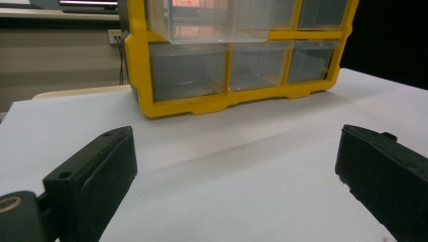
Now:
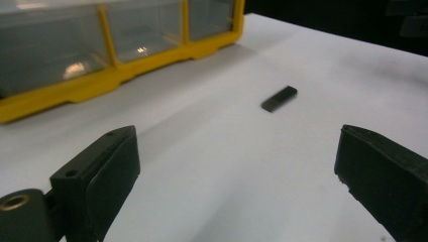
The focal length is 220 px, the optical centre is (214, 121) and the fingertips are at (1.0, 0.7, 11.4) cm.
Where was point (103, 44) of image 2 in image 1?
[223, 75]
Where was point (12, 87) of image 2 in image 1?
[160, 96]
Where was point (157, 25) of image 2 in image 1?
[261, 68]
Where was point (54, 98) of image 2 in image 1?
[181, 108]
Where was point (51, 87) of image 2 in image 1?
[183, 99]
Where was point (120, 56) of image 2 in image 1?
[231, 86]
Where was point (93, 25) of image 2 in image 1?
[220, 61]
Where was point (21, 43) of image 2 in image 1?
[165, 70]
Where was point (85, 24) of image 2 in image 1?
[215, 59]
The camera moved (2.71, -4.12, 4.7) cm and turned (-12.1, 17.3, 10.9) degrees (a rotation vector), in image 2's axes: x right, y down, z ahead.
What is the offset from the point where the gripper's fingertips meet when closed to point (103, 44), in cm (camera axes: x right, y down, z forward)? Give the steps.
Same point in image 1: (223, 75)
Lens distortion: small
Without the rotation = (223, 75) rotated by (12.1, -17.3, -10.9) degrees = (139, 26)
Disparity in x = 139 - 103 = 36 px
Pixels from centre = 139 - 214 = -75 px
Depth = (focal length × move right - pixels from centre × move ahead) / disparity = (220 × 2.71 - (-75) × 4.7) / 36 = (596.2 - (-352.5)) / 36 = 948.7 / 36 = 26.4 cm
Right of the camera = (x - centre x) × depth / focal length = (103 - 214) × 26.4 / 220 = -13.3 cm
Down from the camera = (y - centre y) × depth / focal length = (44 - 121) × 26.4 / 220 = -9.2 cm
From the fingertips = (right, down, depth) - fingertips = (-13.3, -9.2, 26.4) - (1.0, 0.7, 11.4) = (-14.3, -9.9, 15.0) cm
Between the fingers? no
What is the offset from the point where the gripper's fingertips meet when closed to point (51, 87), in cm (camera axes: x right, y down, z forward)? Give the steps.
Same point in image 1: (183, 99)
Lens distortion: small
Without the rotation = (183, 99) rotated by (12.1, -17.3, -10.9) degrees = (98, 60)
Disparity in x = 98 - 51 = 47 px
Pixels from centre = 98 - 214 = -116 px
Depth = (focal length × move right - pixels from centre × move ahead) / disparity = (220 × 2.71 - (-116) × 4.7) / 47 = (596.2 - (-545.2)) / 47 = 1141.4 / 47 = 24.3 cm
Right of the camera = (x - centre x) × depth / focal length = (51 - 214) × 24.3 / 220 = -18.0 cm
Down from the camera = (y - centre y) × depth / focal length = (87 - 121) × 24.3 / 220 = -3.8 cm
From the fingertips = (right, down, depth) - fingertips = (-18.0, -3.8, 24.3) - (1.0, 0.7, 11.4) = (-19.0, -4.5, 12.9) cm
Between the fingers? no
